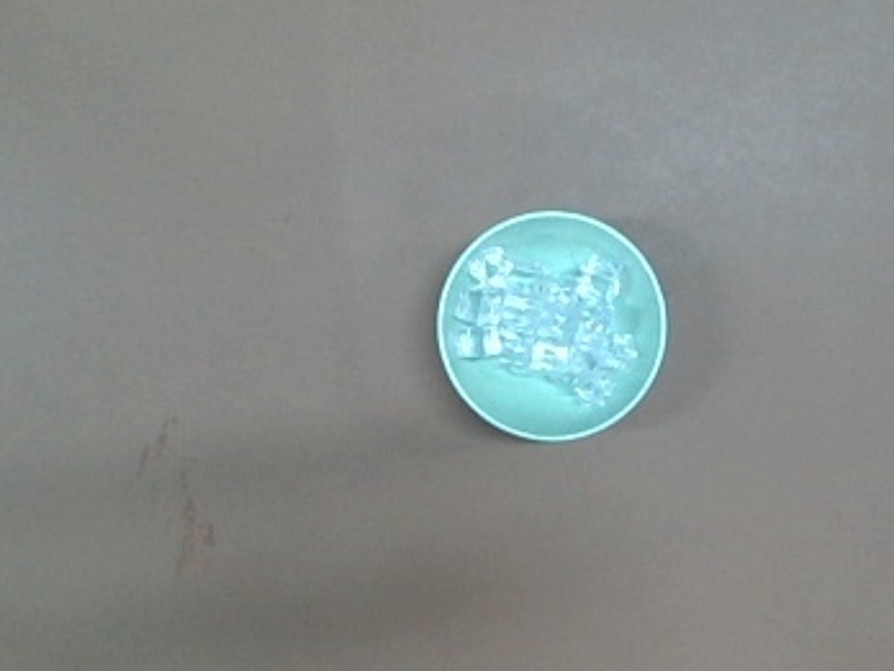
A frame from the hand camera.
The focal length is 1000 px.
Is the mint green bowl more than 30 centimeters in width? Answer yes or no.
no
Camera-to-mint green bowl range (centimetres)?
61.6 centimeters
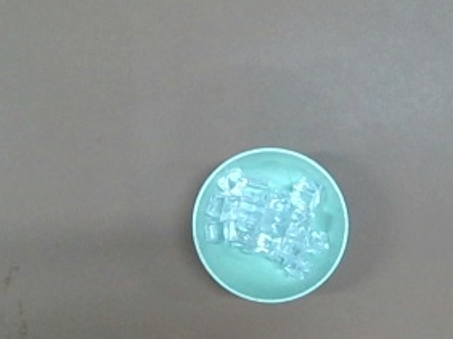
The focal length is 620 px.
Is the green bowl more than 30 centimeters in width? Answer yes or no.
no
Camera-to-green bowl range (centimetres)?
56.8 centimeters
